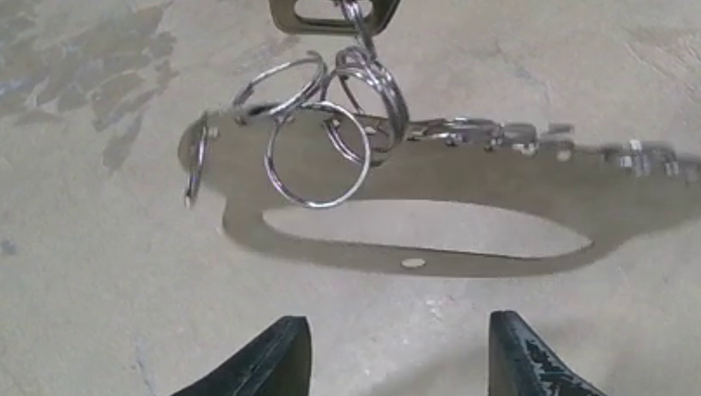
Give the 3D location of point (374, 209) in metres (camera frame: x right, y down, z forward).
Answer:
(0.011, 0.005, 0.306)

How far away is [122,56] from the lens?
0.398 meters

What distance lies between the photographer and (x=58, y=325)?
30.1cm

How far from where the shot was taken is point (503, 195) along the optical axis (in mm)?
297

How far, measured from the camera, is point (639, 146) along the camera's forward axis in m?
0.298

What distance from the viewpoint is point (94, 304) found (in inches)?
11.98

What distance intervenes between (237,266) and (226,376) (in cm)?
19.4

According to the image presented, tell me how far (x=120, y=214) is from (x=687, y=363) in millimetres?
234

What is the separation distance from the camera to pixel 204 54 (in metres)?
0.388

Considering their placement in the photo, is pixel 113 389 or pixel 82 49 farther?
pixel 82 49

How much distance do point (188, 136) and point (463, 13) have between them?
0.478 feet

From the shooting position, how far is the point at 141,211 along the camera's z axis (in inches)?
13.00

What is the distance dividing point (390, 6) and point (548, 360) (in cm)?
6.9

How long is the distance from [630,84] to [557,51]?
0.128 ft

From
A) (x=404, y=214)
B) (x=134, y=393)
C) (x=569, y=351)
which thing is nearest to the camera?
(x=569, y=351)

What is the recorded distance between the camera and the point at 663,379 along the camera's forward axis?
238 millimetres

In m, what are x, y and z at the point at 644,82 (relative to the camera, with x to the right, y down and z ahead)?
(0.131, -0.051, 0.319)

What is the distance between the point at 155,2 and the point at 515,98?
0.693 ft

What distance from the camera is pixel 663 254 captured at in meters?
0.266

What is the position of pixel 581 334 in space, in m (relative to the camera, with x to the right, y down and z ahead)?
(0.081, 0.048, 0.254)

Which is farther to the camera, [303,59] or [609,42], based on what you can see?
[303,59]

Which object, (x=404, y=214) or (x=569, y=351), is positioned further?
(x=404, y=214)

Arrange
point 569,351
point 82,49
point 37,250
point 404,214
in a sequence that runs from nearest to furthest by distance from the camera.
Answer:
point 569,351 < point 404,214 < point 37,250 < point 82,49
